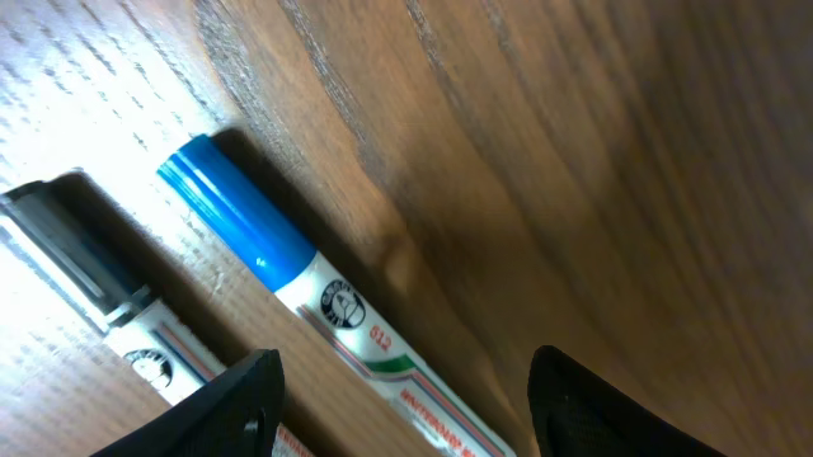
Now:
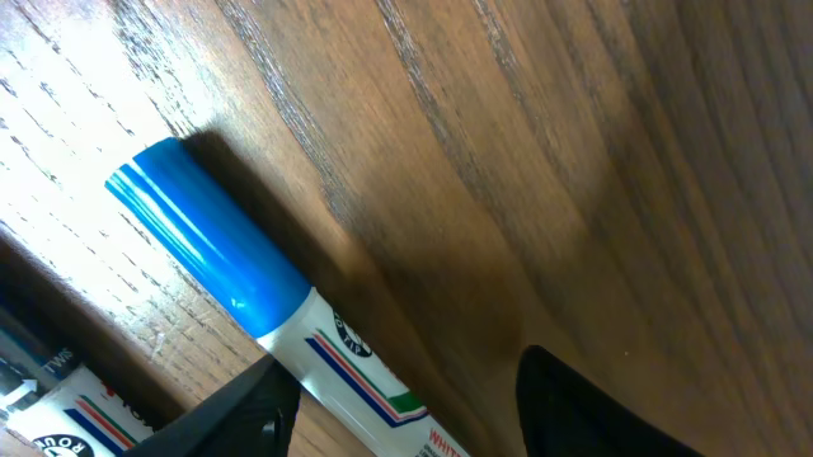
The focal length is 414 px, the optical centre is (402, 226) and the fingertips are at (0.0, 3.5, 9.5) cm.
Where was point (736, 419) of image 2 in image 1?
[705, 351]
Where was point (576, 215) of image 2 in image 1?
[565, 172]
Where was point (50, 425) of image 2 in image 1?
[138, 342]
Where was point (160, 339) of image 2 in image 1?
[220, 279]
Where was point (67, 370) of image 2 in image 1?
[149, 300]
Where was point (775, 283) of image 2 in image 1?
[735, 232]
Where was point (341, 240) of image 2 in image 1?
[371, 193]
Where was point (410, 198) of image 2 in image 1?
[429, 158]
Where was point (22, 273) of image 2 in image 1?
[112, 221]
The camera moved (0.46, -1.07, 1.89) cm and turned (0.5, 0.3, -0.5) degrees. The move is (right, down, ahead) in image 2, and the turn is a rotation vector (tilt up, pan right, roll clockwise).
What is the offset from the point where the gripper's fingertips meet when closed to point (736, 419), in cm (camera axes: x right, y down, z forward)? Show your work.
Match in image 1: (705, 351)
Lens distortion: small
Corrected for the turn = (705, 351) rotated by (-0.5, -0.3, 0.5) degrees = (701, 357)
Parallax in y = 357 − 419 = -62 px
Pixels from centre = 357 − 226 = 131 px
Depth = (focal length × move down − pixels from centre × move ahead) / parallax = (414 × (-1.07) − 131 × 1.89) / (-62) = (-442.98 − 247.59) / (-62) = -690.57 / (-62) = 11.1 cm
Right of the camera ≈ 9.1 cm
Down from the camera ≈ 5.3 cm
From the fingertips = (right, down, depth) − fingertips = (9.1, 5.3, 11.1) − (0.0, 3.5, 9.5) = (9.1, 1.8, 1.6) cm
Is that point where the fingertips would close? no
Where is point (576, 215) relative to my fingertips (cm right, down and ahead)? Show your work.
Match in image 1: (565, 172)
Lens distortion: small
Corrected for the turn = (565, 172) rotated by (-0.5, -0.3, 0.5) degrees = (563, 177)
Parallax in y = 177 − 215 = -38 px
Pixels from centre = 177 − 226 = -49 px
Depth = (focal length × move down − pixels from centre × move ahead) / parallax = (414 × (-1.07) − (-49) × 1.89) / (-38) = (-442.98 − (-92.61)) / (-38) = -350.37 / (-38) = 9.2 cm
Right of the camera = (x − centre x) × depth / focal length = (576 − 402) × 9.2 / 414 = 3.9 cm
Down from the camera = (y − centre y) × depth / focal length = (215 − 226) × 9.2 / 414 = -0.2 cm
From the fingertips = (right, down, depth) − fingertips = (3.9, -0.2, 9.2) − (0.0, 3.5, 9.5) = (3.9, -3.7, -0.3) cm
Is that point where the fingertips would close? no
